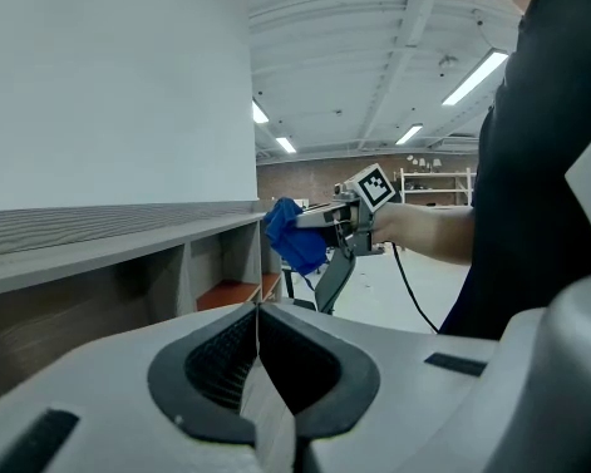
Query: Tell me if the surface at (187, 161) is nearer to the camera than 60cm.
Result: yes
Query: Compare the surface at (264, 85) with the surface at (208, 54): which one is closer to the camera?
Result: surface at (208, 54)
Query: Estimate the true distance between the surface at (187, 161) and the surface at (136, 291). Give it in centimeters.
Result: 33.5
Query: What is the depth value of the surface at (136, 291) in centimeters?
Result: 27.8
